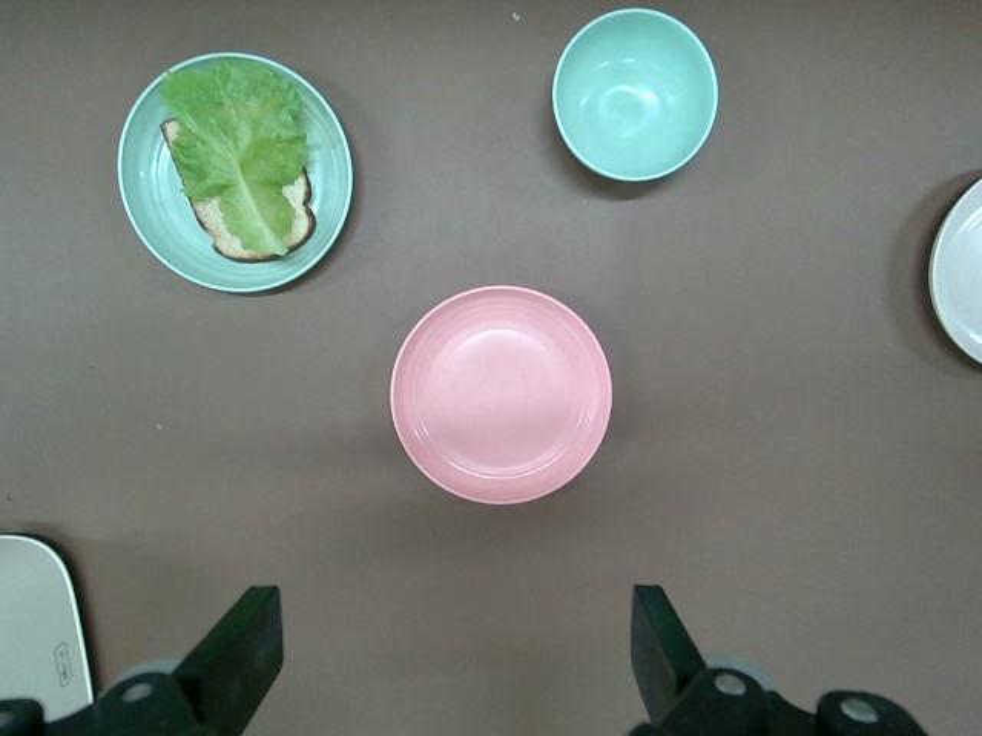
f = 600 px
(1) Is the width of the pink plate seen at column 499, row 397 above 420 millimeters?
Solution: No.
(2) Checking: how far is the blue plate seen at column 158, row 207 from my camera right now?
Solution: 528 millimeters.
